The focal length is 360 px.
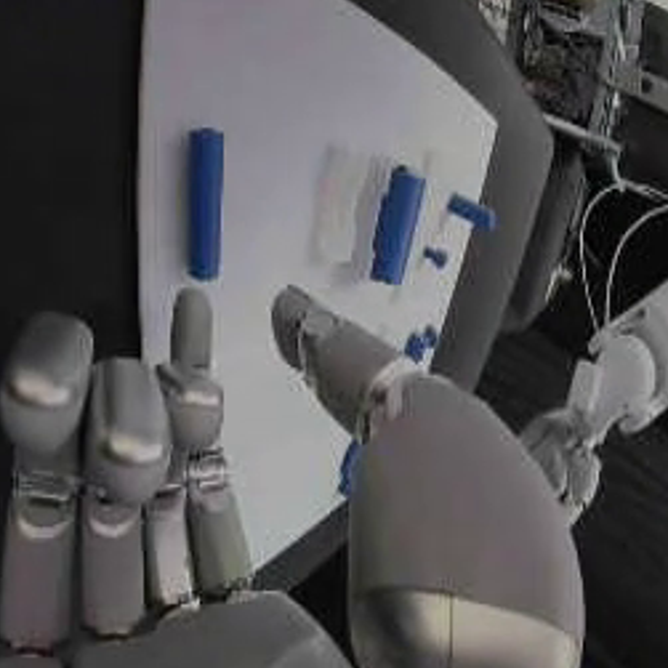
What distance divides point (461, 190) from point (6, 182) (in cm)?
36.3

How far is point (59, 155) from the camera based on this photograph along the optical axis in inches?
3.91

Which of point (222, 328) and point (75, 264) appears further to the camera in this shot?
point (222, 328)

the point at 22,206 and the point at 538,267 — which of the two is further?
the point at 538,267

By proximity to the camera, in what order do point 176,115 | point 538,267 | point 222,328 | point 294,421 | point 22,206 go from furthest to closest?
point 538,267, point 294,421, point 222,328, point 176,115, point 22,206

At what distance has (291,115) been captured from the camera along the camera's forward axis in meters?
0.170

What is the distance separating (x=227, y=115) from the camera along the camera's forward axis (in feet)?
0.471

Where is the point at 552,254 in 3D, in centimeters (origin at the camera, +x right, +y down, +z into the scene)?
(87.2, -26.6, 131.2)

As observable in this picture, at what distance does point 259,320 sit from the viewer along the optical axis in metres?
0.205

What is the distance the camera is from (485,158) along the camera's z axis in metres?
0.379

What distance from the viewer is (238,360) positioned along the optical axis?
0.667ft

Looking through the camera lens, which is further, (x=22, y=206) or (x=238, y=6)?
(x=238, y=6)

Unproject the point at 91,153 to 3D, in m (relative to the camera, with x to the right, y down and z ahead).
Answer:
(-0.087, -0.058, 0.108)

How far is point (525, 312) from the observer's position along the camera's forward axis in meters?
1.360

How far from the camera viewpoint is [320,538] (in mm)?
433

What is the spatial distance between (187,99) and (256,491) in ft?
0.752

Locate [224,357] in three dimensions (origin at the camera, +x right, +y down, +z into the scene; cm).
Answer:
(-6.1, 1.0, 19.4)

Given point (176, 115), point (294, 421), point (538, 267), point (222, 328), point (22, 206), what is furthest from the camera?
point (538, 267)

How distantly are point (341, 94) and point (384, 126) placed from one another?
4.7 cm

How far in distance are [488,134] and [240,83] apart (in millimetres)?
316

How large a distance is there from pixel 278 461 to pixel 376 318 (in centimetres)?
12.6

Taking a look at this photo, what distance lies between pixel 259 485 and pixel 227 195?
0.187 metres

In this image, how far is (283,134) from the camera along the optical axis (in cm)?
17.1
